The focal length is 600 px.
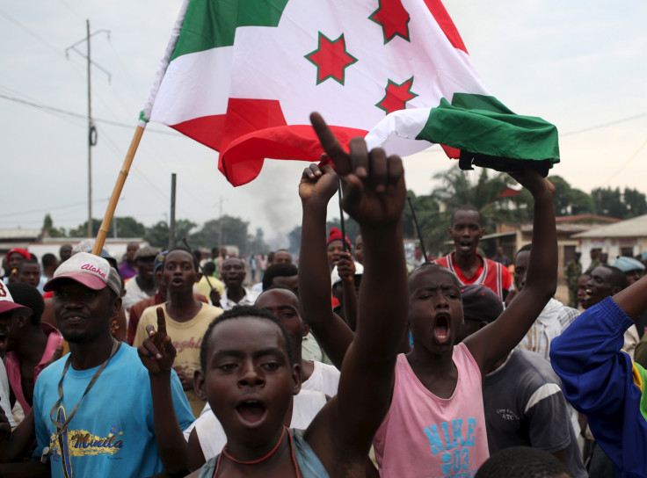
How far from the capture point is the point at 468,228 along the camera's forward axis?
5.28 metres

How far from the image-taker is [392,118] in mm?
2707

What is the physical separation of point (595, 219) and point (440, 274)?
1832 inches

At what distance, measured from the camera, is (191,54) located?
3973mm

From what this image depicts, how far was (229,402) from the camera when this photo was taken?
5.74 feet

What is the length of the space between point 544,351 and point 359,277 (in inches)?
66.0

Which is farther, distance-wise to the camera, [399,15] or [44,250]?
[44,250]

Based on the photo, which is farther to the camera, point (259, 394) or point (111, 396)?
point (111, 396)

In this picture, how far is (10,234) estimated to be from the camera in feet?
176

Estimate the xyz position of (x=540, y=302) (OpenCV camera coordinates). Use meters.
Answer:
(0.96, 0.28, 2.69)

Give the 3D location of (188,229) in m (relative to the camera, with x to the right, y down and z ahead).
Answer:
(-16.50, -1.13, 73.75)

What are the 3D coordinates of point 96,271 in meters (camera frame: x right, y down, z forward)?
(-1.06, 0.15, 2.82)

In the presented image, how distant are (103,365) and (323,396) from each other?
3.30ft

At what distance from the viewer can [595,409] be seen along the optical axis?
232cm

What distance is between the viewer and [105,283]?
2.84 m

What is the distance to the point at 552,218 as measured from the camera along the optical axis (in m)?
2.66

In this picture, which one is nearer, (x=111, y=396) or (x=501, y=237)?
(x=111, y=396)

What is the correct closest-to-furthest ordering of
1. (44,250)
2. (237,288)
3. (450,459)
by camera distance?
(450,459) → (237,288) → (44,250)

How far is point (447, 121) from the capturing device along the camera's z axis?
8.84ft

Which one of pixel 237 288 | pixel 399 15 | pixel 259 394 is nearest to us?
pixel 259 394

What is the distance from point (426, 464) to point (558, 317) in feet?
9.40

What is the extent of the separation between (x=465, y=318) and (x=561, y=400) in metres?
0.77

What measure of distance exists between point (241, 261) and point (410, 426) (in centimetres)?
493
